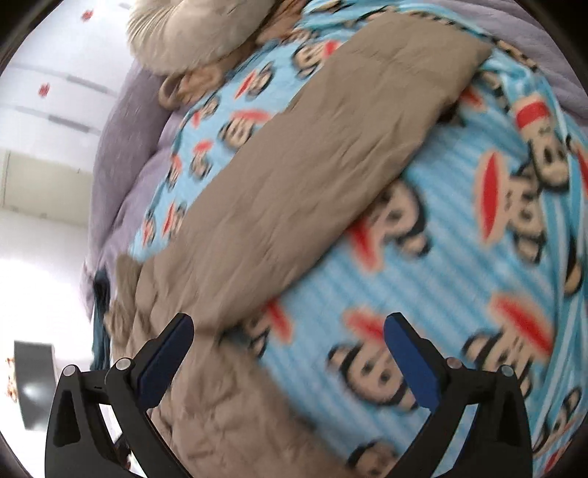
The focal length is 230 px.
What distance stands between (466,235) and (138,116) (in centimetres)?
70.5

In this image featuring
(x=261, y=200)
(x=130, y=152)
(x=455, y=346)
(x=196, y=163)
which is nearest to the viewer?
(x=455, y=346)

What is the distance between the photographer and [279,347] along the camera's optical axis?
0.188 meters

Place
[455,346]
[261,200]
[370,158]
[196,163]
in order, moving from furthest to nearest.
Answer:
1. [196,163]
2. [261,200]
3. [370,158]
4. [455,346]

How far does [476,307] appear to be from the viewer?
106mm

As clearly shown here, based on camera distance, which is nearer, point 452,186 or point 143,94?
point 452,186

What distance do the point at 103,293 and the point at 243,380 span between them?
2.444ft

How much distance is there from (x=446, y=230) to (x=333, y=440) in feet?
0.621

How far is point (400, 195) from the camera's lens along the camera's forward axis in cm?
14.9

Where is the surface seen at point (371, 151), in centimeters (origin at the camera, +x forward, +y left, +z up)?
(15.1, -6.3, 7.5)

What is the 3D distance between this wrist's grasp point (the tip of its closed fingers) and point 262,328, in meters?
0.084

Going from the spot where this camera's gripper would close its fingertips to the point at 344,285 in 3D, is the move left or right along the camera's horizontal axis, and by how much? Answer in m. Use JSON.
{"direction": "right", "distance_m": 0.041}

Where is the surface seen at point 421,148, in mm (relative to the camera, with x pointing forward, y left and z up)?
(141, -105, 80)

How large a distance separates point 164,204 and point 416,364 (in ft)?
1.529

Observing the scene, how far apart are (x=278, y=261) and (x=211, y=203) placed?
115 mm

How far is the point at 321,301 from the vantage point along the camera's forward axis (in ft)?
0.571

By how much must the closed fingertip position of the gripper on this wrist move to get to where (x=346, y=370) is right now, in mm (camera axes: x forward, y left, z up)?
(21, -43, -55)

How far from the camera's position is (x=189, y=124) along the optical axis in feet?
1.164

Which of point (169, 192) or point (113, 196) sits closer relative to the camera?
point (169, 192)

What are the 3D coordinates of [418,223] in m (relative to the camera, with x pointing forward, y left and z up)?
(0.139, -0.092, 0.019)

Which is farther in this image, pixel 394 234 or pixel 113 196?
pixel 113 196

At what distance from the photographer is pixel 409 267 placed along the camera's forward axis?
140 millimetres

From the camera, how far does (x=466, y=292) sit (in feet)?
0.368

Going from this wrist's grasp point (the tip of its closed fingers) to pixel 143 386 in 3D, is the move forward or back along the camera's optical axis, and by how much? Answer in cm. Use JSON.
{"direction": "back", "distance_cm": 7.5}

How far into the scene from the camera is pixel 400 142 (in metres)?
0.139

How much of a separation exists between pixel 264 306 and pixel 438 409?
17.5 cm

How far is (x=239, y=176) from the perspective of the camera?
0.726 ft
